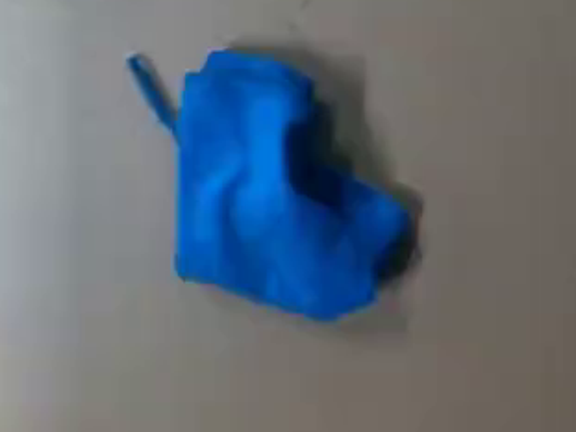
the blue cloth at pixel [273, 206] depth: 15.1 inches
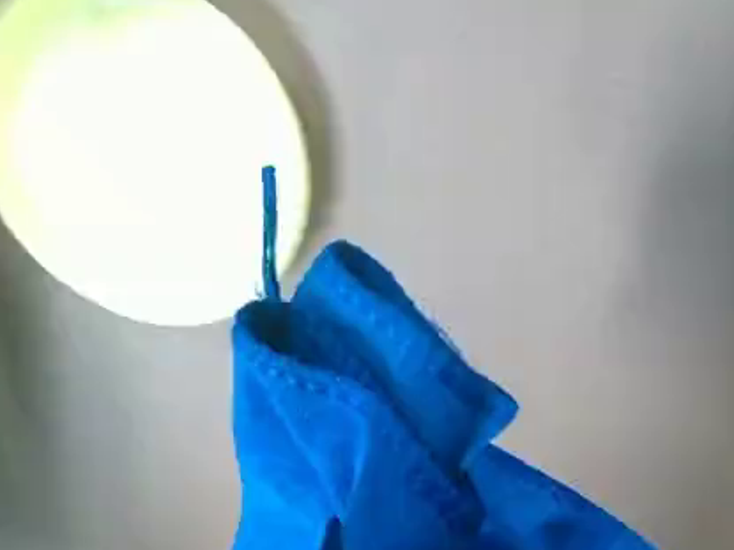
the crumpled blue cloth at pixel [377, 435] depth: 5.1 inches
